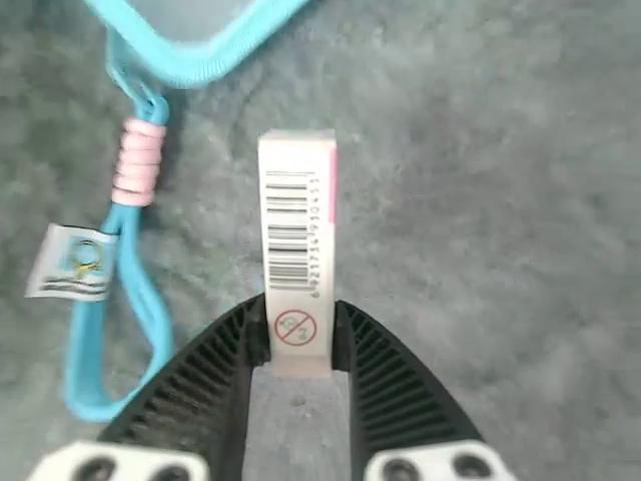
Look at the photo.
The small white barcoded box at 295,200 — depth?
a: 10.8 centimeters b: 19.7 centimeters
a
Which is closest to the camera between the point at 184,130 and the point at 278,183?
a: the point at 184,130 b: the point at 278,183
b
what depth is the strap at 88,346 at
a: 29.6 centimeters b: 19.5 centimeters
b
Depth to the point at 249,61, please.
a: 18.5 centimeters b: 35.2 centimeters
a
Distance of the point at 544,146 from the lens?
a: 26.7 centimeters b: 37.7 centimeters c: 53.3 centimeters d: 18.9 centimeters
d
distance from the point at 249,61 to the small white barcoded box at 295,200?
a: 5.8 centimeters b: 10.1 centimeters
b
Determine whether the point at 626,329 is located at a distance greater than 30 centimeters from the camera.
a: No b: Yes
a
